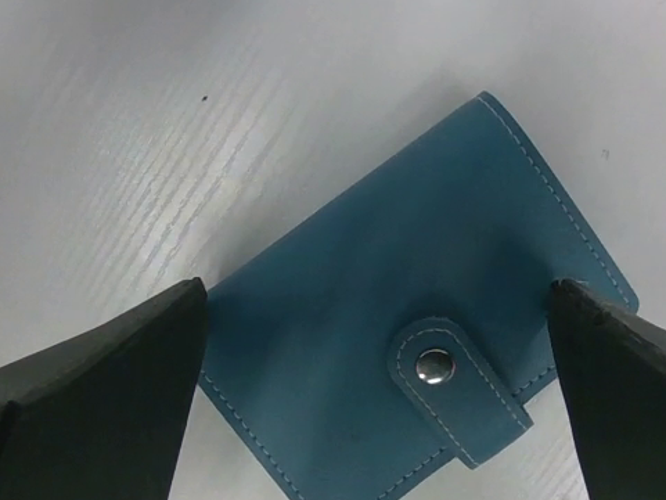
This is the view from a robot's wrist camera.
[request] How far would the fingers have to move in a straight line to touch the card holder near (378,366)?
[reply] It's 1.9 cm.
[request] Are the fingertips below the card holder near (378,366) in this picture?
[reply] No.
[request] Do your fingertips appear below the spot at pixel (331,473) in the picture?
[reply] No.
